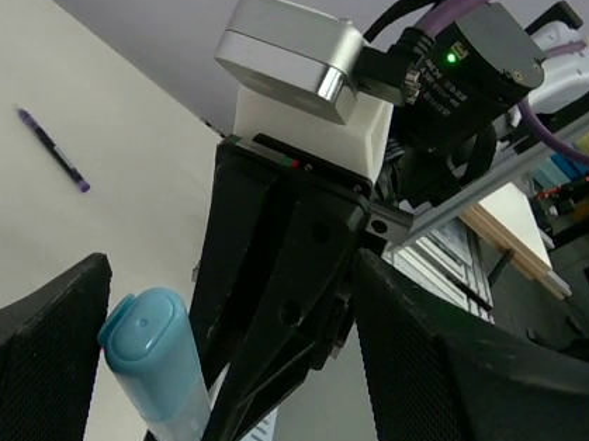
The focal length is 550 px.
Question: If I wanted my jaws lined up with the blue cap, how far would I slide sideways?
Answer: Left by 1.7 cm

